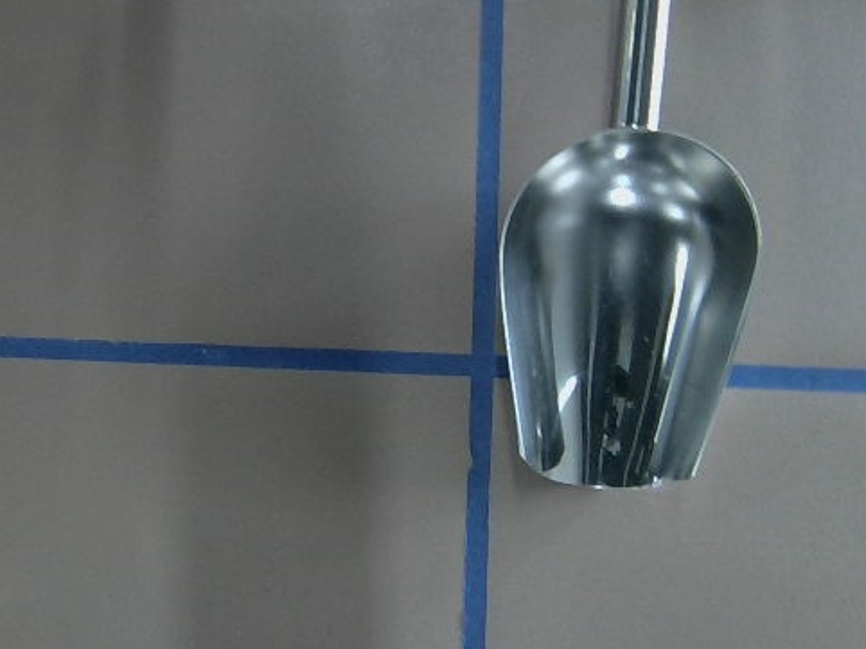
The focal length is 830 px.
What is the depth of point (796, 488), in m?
0.350
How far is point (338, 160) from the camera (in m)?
0.384
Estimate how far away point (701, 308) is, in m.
0.325
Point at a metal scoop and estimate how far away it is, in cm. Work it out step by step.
Position in the image: (631, 236)
Edges: (545, 163), (754, 208)
Size in pixels = √((754 − 545)² + (208 − 163)²) = 214 px
Physical size ≈ 8.0 cm
Depth = focal length × physical size / size in pixels = 830 × 8.0 / 214 = 31.0 cm
